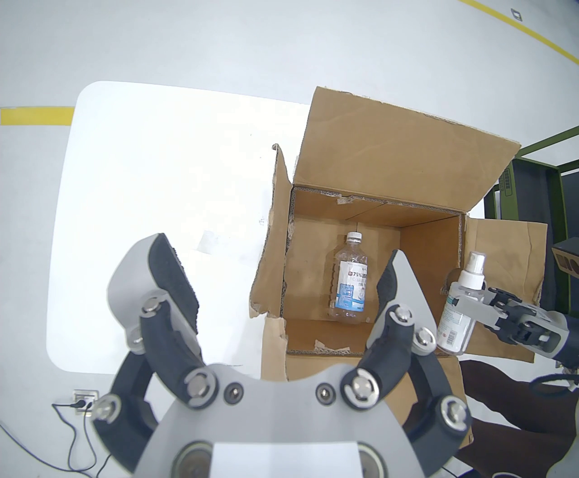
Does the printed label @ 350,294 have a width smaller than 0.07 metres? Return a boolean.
true

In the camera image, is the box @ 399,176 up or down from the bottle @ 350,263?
up

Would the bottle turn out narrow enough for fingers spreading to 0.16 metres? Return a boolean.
true

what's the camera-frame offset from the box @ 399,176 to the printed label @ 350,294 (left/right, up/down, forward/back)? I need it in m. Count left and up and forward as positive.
+0.035, -0.192, +0.108

